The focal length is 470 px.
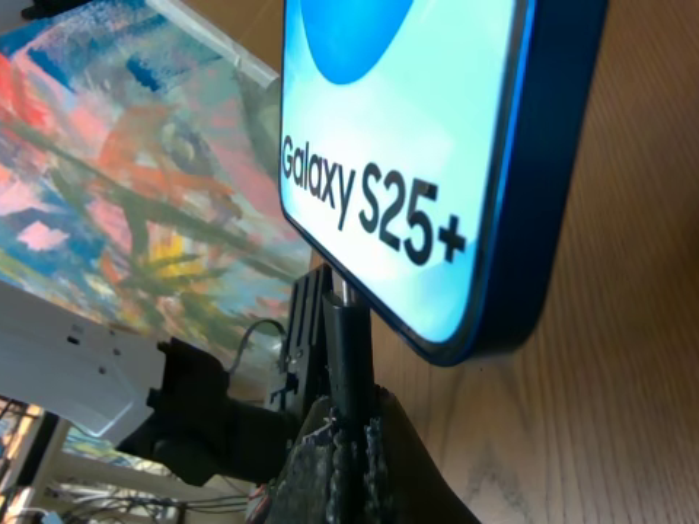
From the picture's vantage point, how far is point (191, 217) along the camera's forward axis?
1067 millimetres

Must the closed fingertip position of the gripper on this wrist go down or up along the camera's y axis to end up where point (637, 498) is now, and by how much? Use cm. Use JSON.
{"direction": "down", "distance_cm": 8.1}

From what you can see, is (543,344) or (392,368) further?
(392,368)

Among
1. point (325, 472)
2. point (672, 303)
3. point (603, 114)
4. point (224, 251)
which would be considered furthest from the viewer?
point (224, 251)

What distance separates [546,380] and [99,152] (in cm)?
92.7

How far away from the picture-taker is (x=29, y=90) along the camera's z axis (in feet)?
2.672

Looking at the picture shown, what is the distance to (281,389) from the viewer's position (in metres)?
0.462

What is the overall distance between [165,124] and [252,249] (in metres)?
0.378

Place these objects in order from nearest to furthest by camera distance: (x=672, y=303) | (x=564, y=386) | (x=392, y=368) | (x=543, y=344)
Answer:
(x=672, y=303) → (x=564, y=386) → (x=543, y=344) → (x=392, y=368)

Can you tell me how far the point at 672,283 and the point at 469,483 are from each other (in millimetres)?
171

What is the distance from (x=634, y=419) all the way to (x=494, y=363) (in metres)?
0.096

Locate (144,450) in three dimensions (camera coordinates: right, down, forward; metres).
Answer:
(-0.149, 0.137, 0.340)

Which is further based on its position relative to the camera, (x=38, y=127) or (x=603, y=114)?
(x=38, y=127)

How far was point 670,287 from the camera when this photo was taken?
0.862 feet

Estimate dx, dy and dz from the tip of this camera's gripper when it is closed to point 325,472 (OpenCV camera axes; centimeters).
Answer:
(-0.2, -0.3, -2.6)

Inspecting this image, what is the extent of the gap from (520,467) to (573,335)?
0.283 feet

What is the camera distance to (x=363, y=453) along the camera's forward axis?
0.258 feet

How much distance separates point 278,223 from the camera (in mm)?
1057

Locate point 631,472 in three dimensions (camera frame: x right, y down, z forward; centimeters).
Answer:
(14.2, 10.6, 23.8)

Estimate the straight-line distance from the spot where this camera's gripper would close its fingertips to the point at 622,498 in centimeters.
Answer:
21.4

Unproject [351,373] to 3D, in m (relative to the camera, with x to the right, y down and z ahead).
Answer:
(0.000, 0.020, 0.085)

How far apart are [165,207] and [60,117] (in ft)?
0.877

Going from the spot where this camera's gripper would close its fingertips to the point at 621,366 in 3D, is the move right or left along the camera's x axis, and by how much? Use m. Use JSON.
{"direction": "right", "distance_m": 0.153}

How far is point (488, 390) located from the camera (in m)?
0.324

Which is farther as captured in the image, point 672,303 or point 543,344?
point 543,344

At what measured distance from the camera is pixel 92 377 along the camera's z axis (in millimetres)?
309

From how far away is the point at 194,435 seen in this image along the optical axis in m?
0.352
